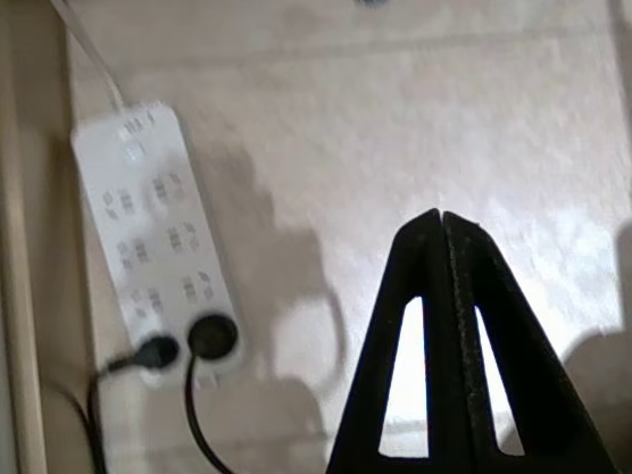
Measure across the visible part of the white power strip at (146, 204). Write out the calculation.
Actual size ≈ 17.9 cm
Edge pixels: (118, 112), (186, 335)
Size in the image = sqrt((186 - 118)^2 + (335 - 112)^2) = 233 px
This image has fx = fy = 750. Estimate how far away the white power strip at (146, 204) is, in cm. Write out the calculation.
Depth = focal length * actual size / size in the image = 750 * 17.9 / 233 = 57.6 cm
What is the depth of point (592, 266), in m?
0.623
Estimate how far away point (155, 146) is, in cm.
57.2
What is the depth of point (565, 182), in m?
0.622
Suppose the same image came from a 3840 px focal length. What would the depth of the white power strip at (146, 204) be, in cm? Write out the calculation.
Depth = focal length * actual size / size in the image = 3840 * 17.9 / 233 = 295.0 cm
